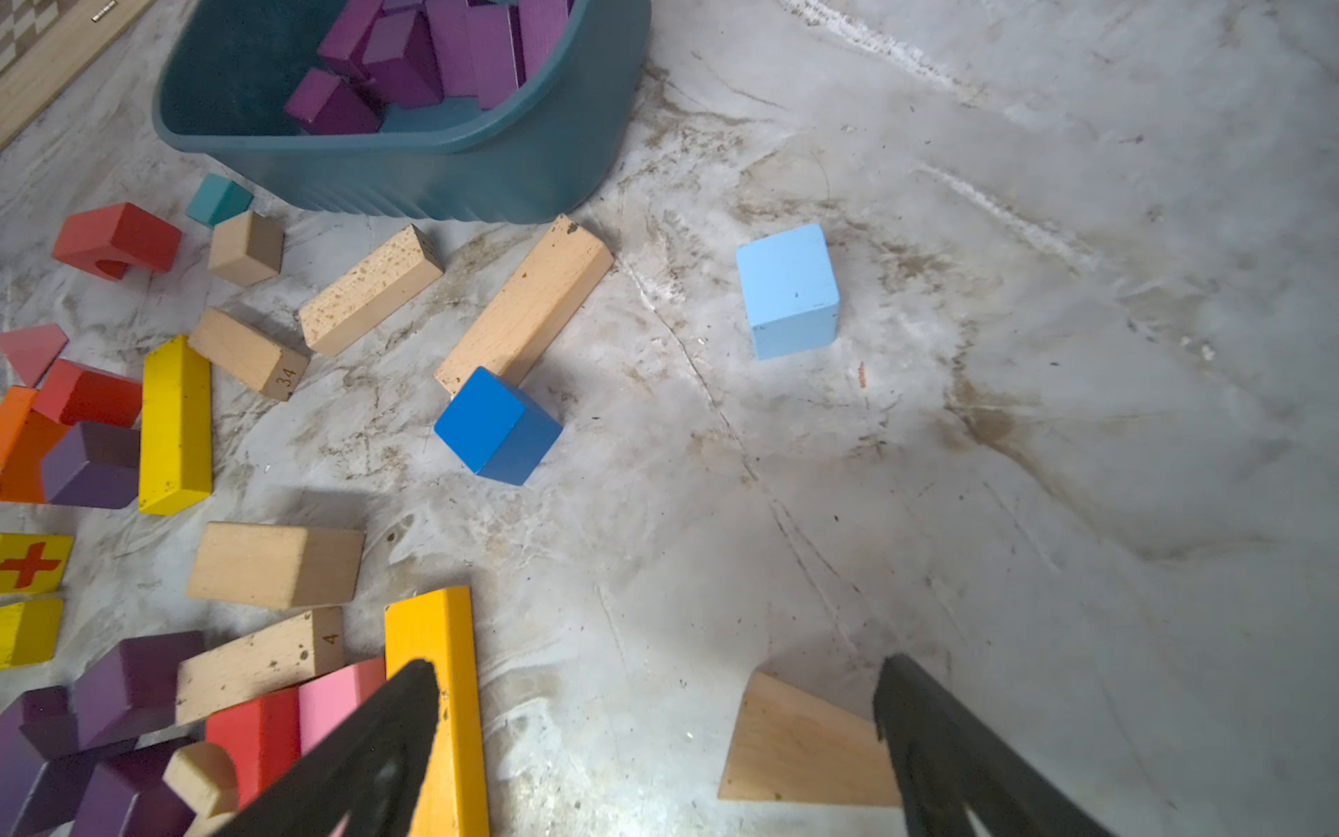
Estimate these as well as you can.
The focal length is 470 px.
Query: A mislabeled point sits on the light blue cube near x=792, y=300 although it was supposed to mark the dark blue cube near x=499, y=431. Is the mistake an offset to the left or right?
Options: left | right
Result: right
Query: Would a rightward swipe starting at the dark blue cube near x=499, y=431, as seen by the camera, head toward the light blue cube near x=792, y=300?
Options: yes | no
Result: yes
